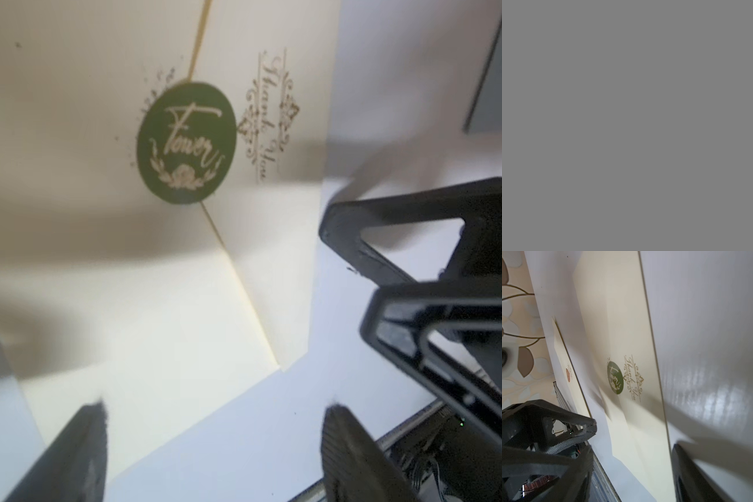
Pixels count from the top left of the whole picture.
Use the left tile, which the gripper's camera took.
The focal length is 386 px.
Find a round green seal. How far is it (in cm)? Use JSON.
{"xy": [184, 143], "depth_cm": 10.2}
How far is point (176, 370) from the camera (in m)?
0.136
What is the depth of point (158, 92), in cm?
9.3
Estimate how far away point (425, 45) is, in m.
0.141
